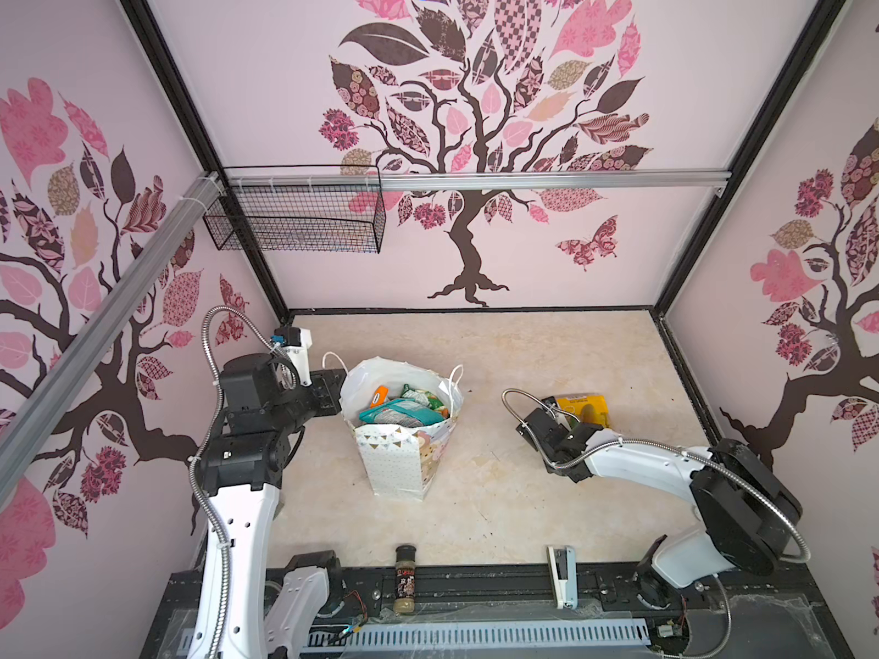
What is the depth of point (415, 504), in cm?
86.3
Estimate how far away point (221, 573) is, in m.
0.394
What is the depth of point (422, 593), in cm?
76.3
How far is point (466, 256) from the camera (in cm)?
114.1
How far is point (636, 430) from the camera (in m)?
0.975
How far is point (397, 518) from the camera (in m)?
0.850
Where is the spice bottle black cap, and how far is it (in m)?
(405, 572), 0.749 m
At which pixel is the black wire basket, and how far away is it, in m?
(265, 218), 1.228 m
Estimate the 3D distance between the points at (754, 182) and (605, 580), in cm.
93.5
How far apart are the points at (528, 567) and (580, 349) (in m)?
0.592
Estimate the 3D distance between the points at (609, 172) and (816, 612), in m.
0.985
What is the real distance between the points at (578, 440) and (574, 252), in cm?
67.5
